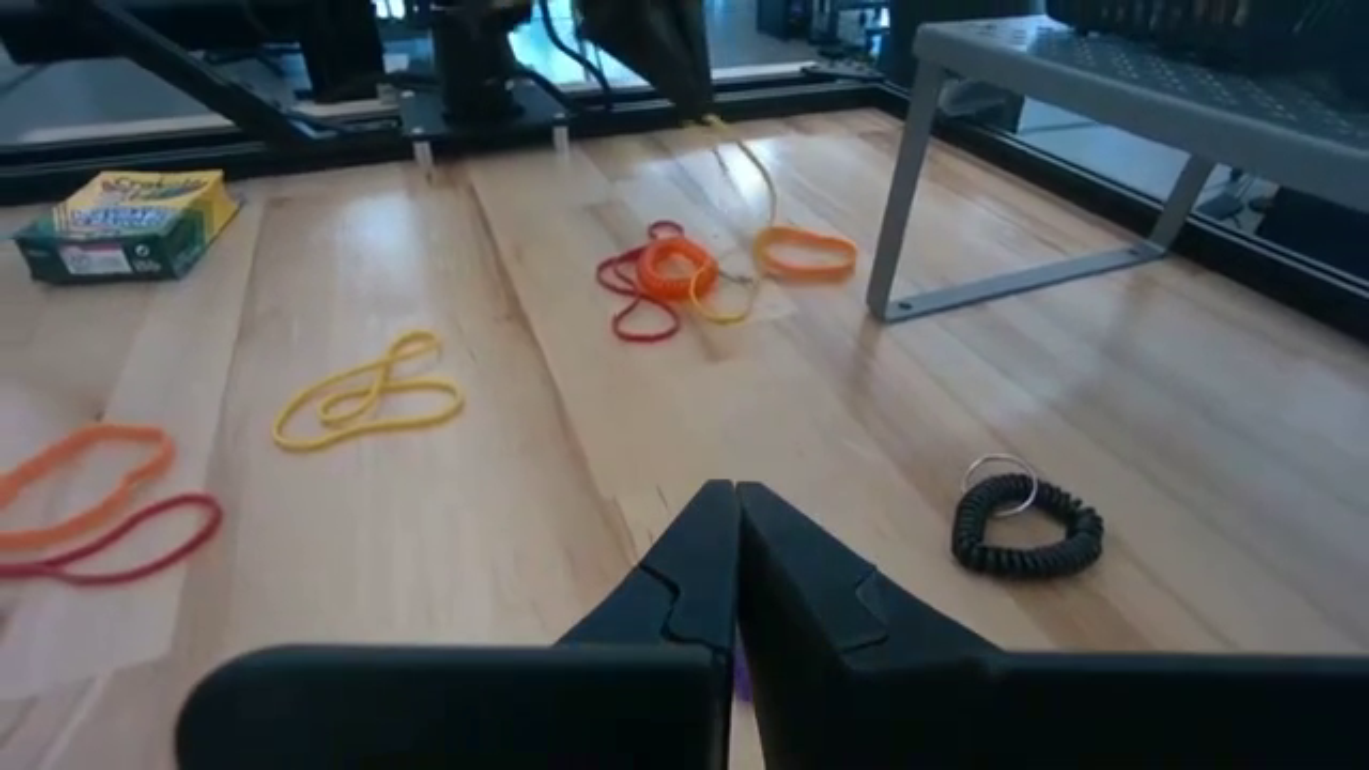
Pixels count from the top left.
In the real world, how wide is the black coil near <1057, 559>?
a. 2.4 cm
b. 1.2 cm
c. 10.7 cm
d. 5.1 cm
d
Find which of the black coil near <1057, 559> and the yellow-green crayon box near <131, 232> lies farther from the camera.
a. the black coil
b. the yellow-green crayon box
b
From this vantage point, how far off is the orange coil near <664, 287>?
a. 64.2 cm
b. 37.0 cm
b
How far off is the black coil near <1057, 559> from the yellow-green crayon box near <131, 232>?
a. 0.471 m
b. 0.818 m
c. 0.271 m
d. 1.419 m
a
